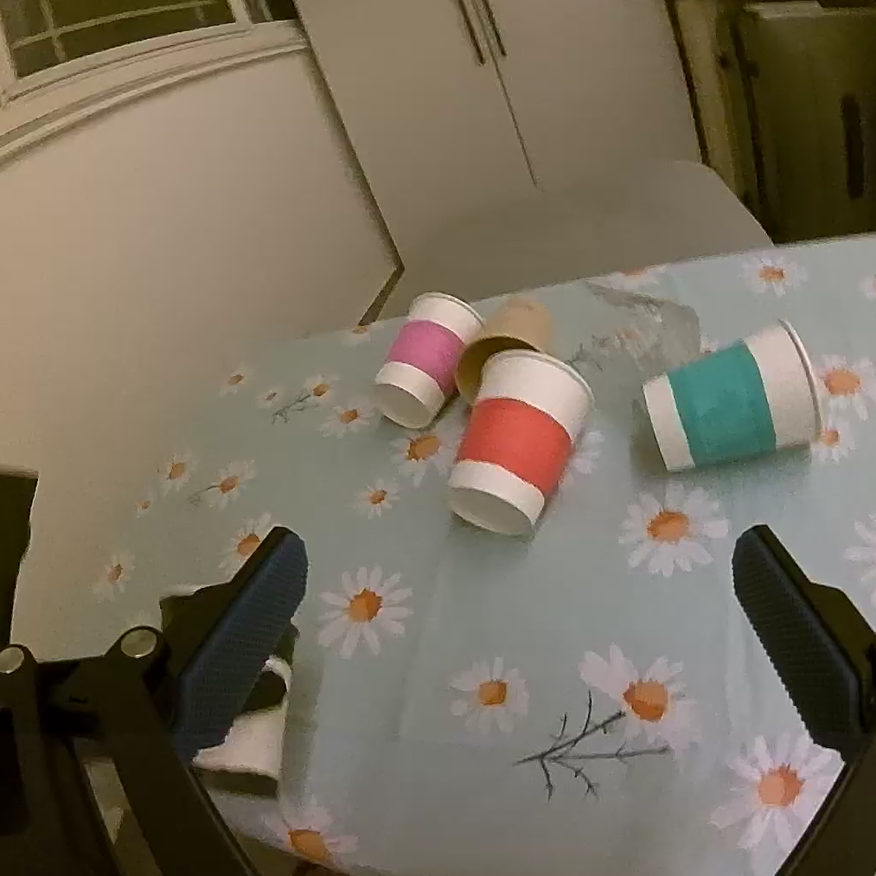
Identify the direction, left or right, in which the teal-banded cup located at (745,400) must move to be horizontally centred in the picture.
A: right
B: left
B

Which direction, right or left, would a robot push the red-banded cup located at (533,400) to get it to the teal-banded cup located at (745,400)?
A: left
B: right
B

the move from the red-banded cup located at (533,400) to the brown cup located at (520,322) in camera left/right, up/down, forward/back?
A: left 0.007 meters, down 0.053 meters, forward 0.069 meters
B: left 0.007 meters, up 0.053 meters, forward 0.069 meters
B

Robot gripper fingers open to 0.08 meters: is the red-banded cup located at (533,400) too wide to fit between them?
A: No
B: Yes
A

